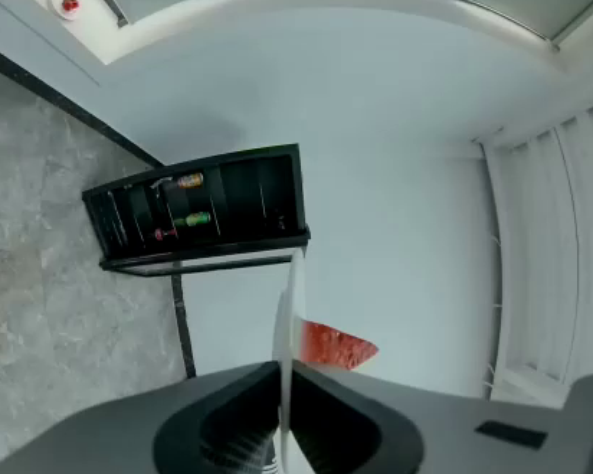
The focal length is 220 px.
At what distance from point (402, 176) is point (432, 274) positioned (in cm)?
79.4

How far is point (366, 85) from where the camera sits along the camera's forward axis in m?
0.946

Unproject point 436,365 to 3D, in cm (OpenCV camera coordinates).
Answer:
(119.1, 104.1, 146.7)

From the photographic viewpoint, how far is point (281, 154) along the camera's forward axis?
2.667ft

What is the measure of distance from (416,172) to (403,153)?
181 mm

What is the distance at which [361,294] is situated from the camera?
152.1 cm

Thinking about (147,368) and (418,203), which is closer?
(147,368)

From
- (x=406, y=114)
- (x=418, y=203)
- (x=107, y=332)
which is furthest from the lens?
(x=418, y=203)

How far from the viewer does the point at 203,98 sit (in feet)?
3.079

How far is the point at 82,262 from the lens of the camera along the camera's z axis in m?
0.806

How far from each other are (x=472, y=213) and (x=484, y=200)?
19.7 centimetres

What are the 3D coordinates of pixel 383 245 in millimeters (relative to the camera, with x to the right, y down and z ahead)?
(644, 57, 1554)

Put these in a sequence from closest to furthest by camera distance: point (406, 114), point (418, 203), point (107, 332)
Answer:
point (107, 332) → point (406, 114) → point (418, 203)

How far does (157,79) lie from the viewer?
751mm

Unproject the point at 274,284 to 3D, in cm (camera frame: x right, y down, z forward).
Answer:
(-15.7, 33.7, 150.6)

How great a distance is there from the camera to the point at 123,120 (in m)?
0.933

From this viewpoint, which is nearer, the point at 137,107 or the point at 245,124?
the point at 137,107

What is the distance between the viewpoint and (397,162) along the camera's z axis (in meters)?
1.615

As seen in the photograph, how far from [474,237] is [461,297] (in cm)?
51.5

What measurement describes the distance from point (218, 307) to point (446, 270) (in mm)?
1803

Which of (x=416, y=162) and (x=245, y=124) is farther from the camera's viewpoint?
(x=416, y=162)

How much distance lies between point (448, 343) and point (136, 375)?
91.49 inches

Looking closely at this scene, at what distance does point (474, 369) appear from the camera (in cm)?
145.9
